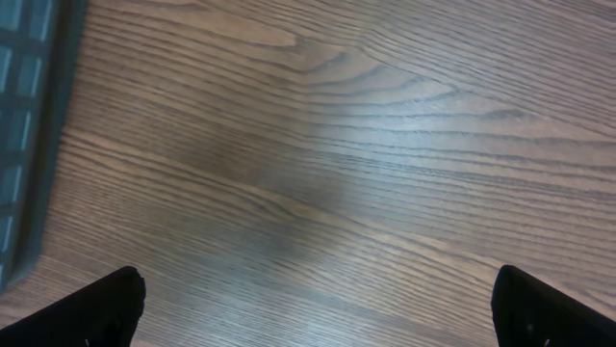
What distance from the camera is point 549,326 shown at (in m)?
0.068

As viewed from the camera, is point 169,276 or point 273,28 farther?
point 169,276

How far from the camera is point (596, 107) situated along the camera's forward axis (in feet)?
0.804

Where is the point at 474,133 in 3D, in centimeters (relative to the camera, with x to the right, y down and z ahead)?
(13.1, -3.3, 24.8)

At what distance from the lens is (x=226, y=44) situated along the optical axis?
0.243 metres

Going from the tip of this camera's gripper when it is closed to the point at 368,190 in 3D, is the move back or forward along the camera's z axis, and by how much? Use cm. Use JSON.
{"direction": "forward", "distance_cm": 15.9}

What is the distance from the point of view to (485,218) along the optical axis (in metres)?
0.256

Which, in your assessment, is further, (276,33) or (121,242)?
(121,242)

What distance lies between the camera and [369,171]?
25.3 cm

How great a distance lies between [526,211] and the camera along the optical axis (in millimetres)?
255

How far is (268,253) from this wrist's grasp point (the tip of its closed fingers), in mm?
172

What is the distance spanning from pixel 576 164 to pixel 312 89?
0.222 metres

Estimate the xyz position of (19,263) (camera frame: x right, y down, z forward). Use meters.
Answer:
(-0.233, 0.071, 0.248)

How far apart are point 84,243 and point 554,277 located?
1.312 feet

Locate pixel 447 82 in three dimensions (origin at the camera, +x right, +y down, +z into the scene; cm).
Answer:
(10.8, -7.2, 24.4)

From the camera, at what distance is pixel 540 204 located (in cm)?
25.4

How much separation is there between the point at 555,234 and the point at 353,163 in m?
0.179

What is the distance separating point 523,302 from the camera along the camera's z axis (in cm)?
7.5

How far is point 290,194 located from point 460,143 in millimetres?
143

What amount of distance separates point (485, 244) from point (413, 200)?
72mm

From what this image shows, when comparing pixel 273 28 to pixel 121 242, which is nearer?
pixel 273 28

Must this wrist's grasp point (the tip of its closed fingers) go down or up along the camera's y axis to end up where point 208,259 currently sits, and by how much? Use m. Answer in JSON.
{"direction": "down", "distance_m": 0.038}

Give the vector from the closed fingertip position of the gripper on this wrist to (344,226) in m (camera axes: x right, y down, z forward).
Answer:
(0.029, 0.008, 0.163)

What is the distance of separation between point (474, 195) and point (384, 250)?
0.086m

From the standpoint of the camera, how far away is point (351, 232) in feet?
0.848
